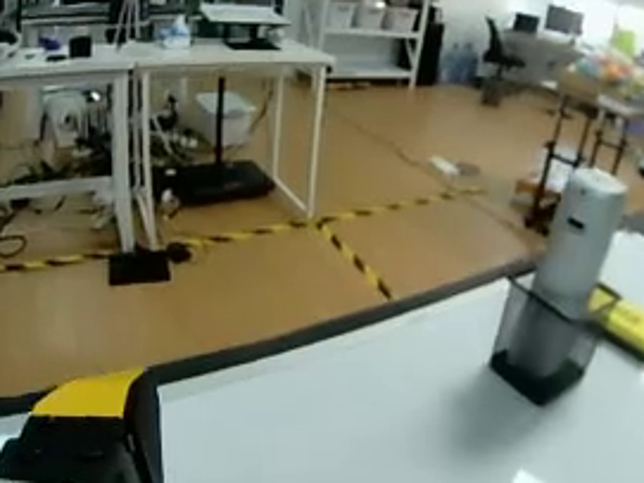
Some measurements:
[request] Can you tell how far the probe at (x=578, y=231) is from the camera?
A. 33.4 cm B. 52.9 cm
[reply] A
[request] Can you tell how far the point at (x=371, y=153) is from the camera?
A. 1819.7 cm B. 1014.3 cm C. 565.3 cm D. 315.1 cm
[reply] D
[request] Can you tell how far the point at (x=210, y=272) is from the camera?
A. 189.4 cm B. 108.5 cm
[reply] A
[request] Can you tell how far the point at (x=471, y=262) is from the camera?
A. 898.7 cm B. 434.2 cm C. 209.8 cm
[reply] C
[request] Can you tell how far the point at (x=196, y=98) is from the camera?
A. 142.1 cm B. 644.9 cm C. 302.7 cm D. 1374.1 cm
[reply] C
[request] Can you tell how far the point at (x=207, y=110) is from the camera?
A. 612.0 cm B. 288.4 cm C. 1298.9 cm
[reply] B
